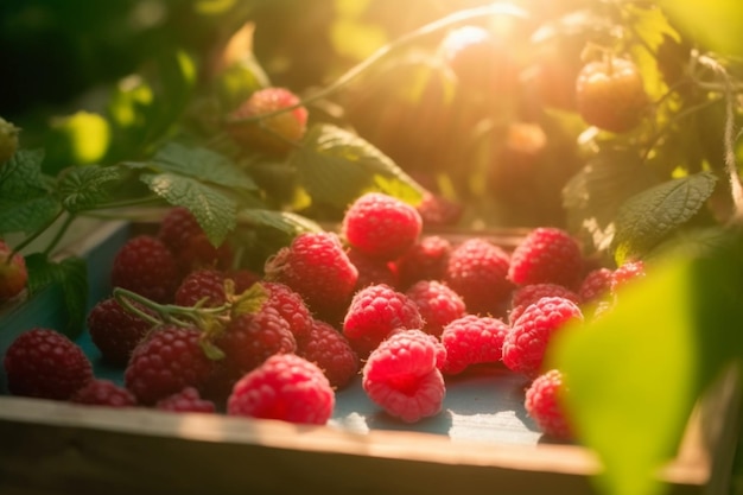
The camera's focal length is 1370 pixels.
gripper opening for the serrated green leaf seen at (348, 169): 2.2 cm
the ripe red raspberry seen at (284, 392) real-world length: 2.2 cm
dist the serrated green leaf seen at (348, 169) to the ripe red raspberry seen at (284, 392): 13.1 cm
